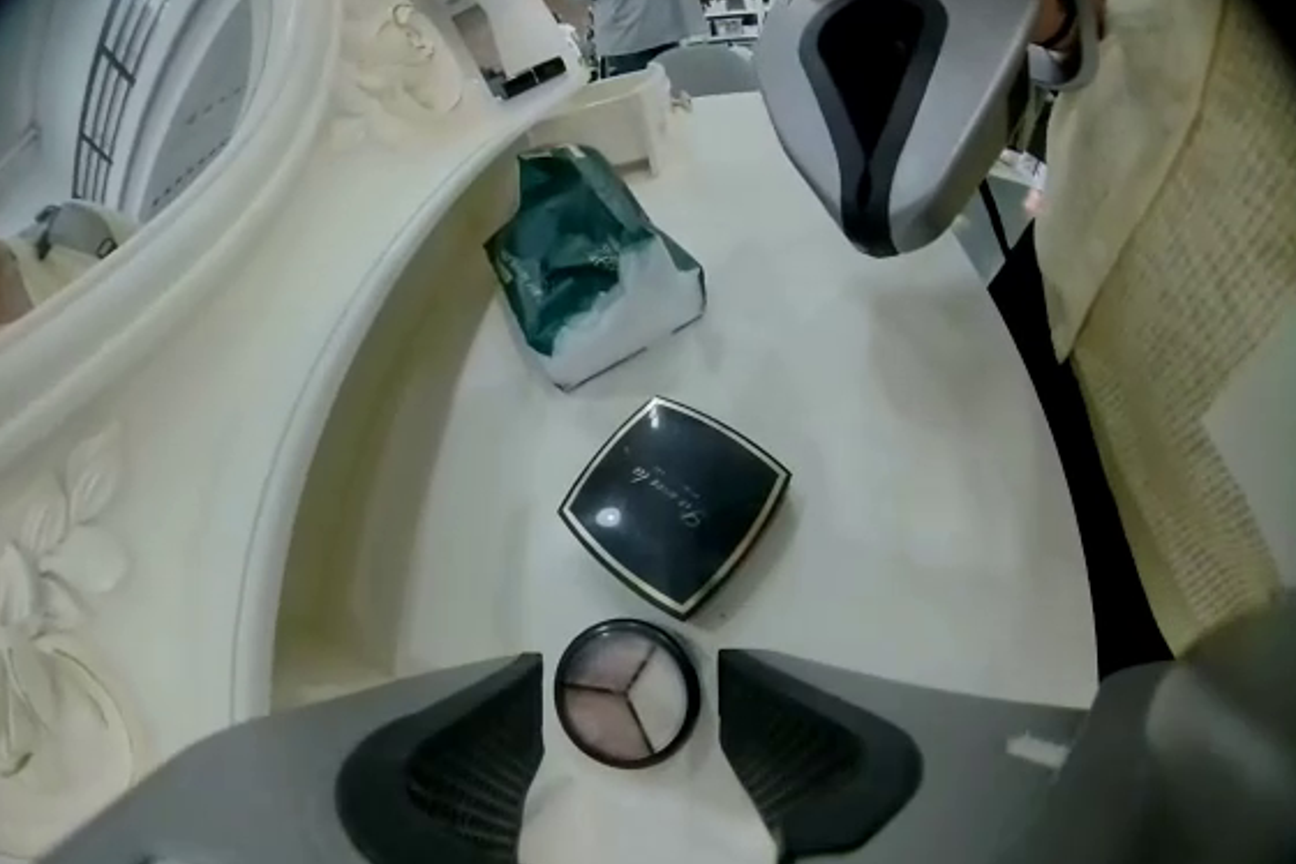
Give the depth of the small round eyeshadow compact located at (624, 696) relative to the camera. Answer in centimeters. Somewhere near 10.0cm.
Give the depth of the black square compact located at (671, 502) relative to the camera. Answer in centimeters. Somewhere near 11.8cm.
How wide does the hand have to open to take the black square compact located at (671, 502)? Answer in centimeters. The black square compact located at (671, 502): about 6.4cm.
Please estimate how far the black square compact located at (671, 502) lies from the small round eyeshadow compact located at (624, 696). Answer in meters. 0.065m
